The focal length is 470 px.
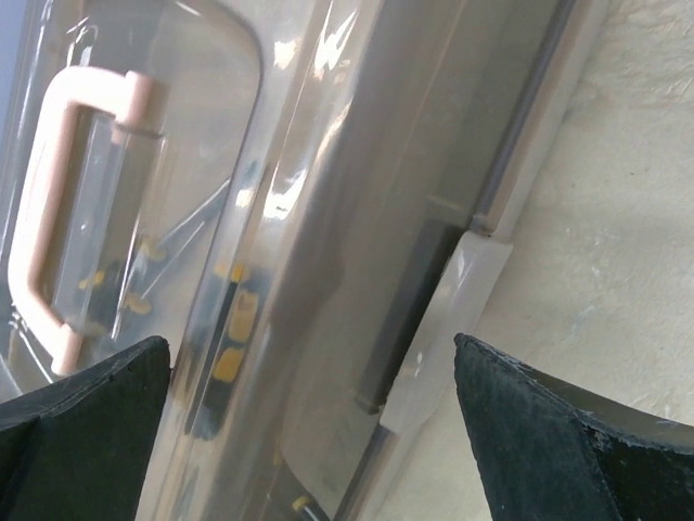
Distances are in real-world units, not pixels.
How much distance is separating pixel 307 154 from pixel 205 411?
0.085 meters

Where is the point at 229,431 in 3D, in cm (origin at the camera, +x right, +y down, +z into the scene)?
(-3.7, 5.3, 14.4)

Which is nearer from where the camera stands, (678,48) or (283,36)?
(283,36)

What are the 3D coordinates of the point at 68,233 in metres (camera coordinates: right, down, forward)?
(-0.112, -0.011, 0.182)

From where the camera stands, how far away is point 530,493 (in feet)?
0.323

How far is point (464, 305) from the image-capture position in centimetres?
18.7

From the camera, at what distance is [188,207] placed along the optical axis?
152mm

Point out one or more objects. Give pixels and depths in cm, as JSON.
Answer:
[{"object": "pink handle", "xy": [55, 206], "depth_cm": 18.6}, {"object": "side latch", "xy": [435, 326], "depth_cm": 18.4}]

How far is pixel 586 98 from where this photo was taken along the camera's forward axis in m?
0.281

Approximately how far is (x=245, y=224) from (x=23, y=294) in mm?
132

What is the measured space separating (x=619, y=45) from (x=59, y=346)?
32.4 centimetres

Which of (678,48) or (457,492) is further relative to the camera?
(457,492)

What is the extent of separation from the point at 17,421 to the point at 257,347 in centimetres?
7.1

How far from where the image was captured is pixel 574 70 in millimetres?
269

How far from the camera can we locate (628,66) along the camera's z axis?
270 mm

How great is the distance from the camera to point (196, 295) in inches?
5.77

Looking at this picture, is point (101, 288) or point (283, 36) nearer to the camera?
point (283, 36)

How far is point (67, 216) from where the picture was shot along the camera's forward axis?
181 millimetres
